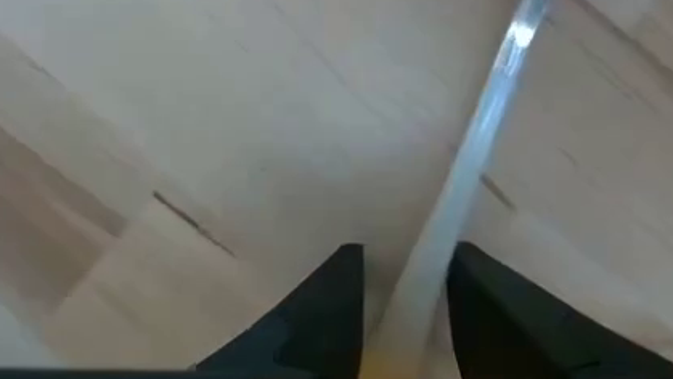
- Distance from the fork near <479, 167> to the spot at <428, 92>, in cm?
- It's about 1.9 cm.
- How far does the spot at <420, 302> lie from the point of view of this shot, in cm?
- Maybe 10.5 cm.
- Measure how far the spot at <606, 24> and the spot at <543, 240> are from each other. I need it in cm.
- My estimate is 4.6 cm.
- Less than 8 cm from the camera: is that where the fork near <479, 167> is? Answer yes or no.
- No.
